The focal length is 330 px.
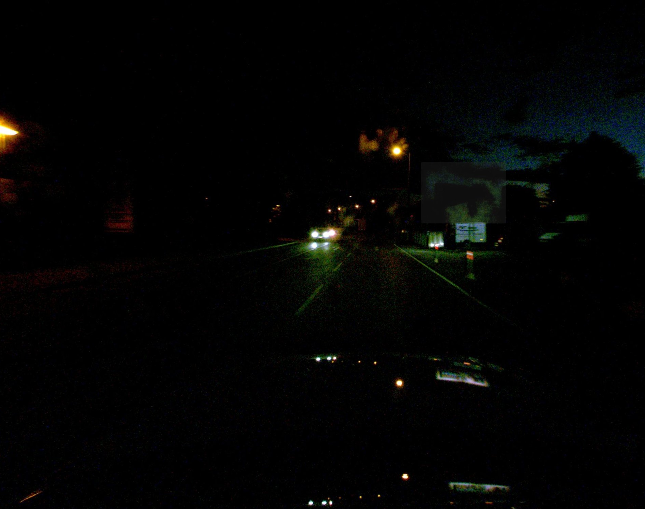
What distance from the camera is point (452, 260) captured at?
51.9 feet

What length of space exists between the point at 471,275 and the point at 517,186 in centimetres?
3477

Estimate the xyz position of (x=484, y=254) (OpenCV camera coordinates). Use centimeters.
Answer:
(1000, 2, 1941)

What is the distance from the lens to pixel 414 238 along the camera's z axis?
32572 mm

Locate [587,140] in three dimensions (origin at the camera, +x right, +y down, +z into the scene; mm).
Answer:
(19462, -8181, 21573)

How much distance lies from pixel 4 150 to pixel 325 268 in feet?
107

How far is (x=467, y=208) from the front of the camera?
21436 millimetres

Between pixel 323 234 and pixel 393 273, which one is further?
pixel 323 234

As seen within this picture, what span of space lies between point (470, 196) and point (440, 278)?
14.0 metres

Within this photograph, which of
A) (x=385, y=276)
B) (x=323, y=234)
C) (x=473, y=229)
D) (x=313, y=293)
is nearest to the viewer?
(x=313, y=293)

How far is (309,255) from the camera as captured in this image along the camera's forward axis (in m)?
19.4

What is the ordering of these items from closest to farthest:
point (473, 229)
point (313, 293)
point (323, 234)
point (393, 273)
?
point (313, 293), point (393, 273), point (473, 229), point (323, 234)

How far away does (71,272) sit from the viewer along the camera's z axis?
11.2 metres

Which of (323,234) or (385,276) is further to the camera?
(323,234)

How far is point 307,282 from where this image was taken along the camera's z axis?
9615mm

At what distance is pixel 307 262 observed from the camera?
15.5m

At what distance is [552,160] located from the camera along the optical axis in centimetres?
2397

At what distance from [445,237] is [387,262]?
11216 mm

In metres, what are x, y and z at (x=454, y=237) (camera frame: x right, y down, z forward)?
(9.08, -1.12, 21.73)

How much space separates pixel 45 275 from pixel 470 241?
22637 millimetres

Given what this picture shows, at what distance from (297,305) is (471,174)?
19021mm

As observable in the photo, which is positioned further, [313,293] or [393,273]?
[393,273]

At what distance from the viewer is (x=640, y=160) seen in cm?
2084
